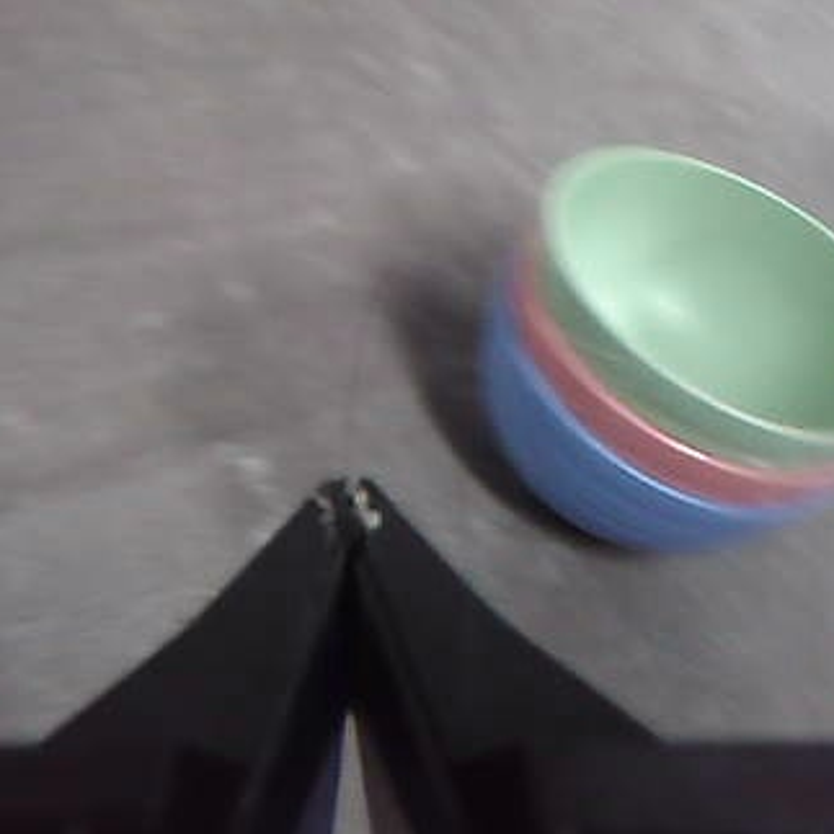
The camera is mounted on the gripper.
Of the blue bowl seen at 553,450 and the green bowl seen at 732,318, which would the gripper's fingertips have to travel farther to reach?
(A) the blue bowl
(B) the green bowl
Answer: B
If the robot picked up the blue bowl seen at 553,450, which horizontal direction would it need to carry it to reach the red bowl seen at 685,468?
(A) left
(B) right
Answer: B
Relative to the green bowl seen at 732,318, is the red bowl seen at 685,468 up or down in the image?
(A) down
(B) up
Answer: A
